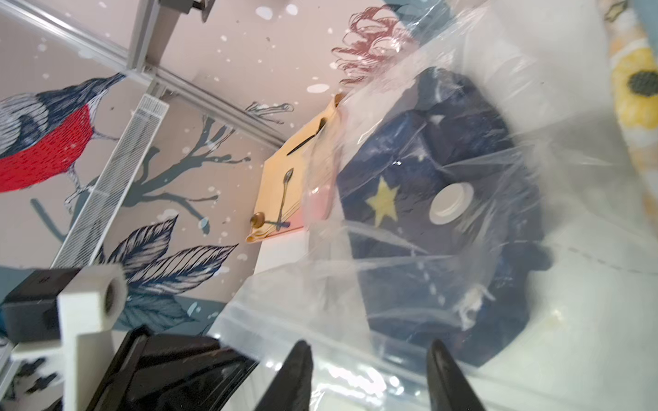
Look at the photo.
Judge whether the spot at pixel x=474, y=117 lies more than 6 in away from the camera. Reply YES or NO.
YES.
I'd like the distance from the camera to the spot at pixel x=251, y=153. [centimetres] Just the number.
95.2
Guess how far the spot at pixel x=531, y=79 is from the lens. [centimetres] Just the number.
33.1
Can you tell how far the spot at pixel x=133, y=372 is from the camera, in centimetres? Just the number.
22.8
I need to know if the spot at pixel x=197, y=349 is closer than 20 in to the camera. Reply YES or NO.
YES.
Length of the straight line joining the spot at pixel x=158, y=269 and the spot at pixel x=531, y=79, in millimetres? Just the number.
822
